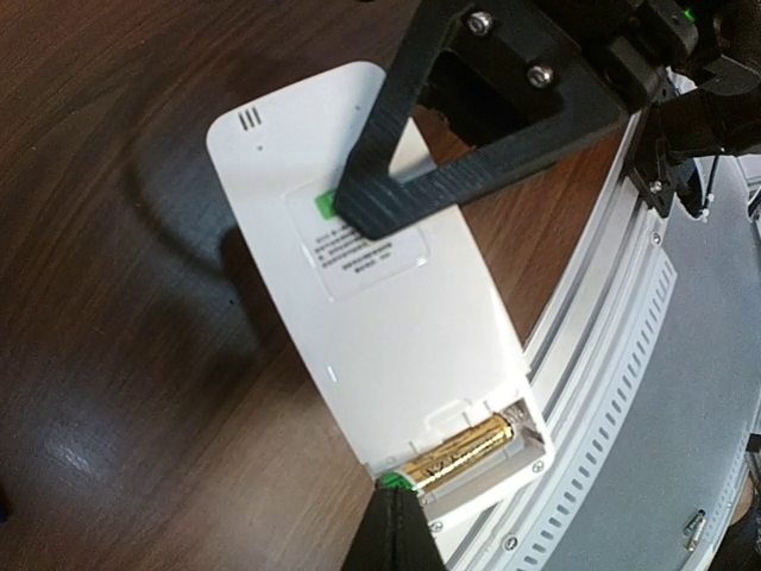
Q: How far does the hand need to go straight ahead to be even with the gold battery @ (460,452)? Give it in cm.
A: ~1.6 cm
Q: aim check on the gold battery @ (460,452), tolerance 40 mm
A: yes
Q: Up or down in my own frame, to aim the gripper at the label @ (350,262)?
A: up
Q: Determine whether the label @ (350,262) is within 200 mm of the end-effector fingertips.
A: yes
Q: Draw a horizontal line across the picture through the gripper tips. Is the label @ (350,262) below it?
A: no
